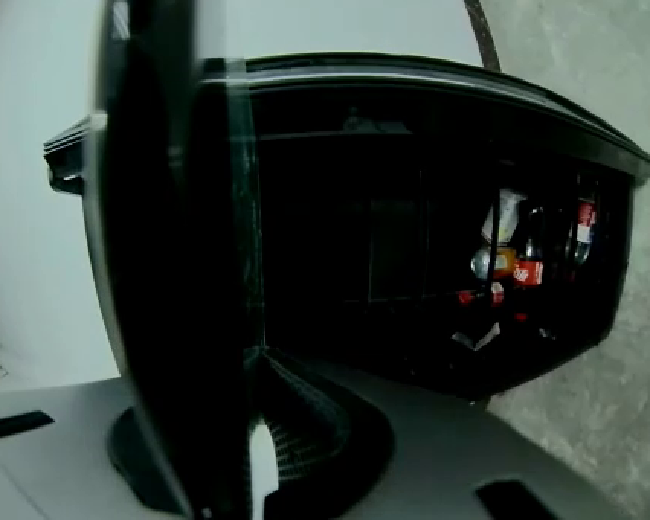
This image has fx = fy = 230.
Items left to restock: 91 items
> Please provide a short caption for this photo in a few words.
Drink bottles inside a dark, open cabinet
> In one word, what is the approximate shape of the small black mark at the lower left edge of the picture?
Rectangular
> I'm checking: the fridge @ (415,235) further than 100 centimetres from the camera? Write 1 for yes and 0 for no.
0
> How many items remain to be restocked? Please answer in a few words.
91 items
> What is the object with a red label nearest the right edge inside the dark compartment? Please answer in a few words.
A plastic drink bottle
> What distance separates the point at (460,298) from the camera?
49.8 centimetres.
